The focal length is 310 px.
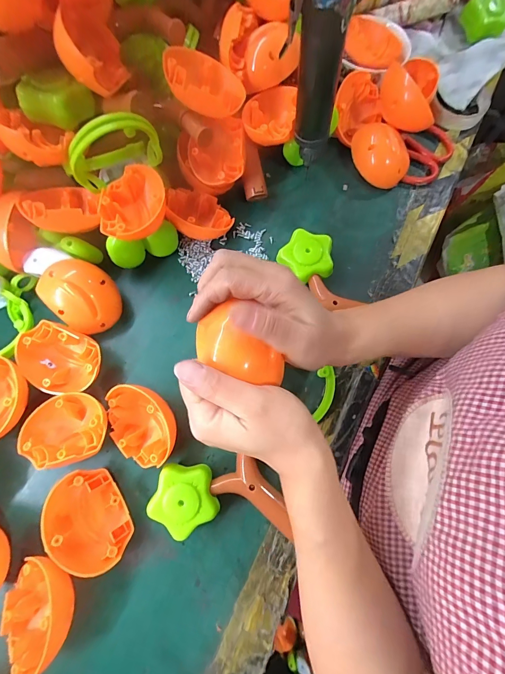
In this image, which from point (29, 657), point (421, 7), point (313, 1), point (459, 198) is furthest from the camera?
point (459, 198)

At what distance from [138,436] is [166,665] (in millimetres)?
217

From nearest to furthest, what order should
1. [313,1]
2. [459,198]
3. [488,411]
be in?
[488,411] < [313,1] < [459,198]

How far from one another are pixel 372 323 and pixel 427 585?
17.2 cm

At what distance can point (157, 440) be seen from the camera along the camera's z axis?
1.154 feet

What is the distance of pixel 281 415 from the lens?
0.195 m

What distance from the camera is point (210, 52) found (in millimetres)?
445

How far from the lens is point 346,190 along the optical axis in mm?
448

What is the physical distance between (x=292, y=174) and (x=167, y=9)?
0.251 metres

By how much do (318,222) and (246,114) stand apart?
159 millimetres

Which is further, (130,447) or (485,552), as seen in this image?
(130,447)

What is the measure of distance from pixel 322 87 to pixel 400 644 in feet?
1.491

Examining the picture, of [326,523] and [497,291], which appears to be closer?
[326,523]

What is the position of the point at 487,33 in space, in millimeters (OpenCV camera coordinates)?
(397, -511, 529)

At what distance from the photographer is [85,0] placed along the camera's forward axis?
0.286 m

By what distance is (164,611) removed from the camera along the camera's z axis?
0.316m

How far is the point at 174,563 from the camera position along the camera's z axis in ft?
1.063

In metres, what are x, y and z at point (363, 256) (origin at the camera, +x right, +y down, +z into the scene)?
(0.149, -0.108, 0.422)

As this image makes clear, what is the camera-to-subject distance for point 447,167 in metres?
0.463

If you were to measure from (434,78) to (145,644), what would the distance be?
31.24 inches

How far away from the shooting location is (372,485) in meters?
0.295

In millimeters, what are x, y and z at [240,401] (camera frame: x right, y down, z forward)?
(-8, 39, 189)
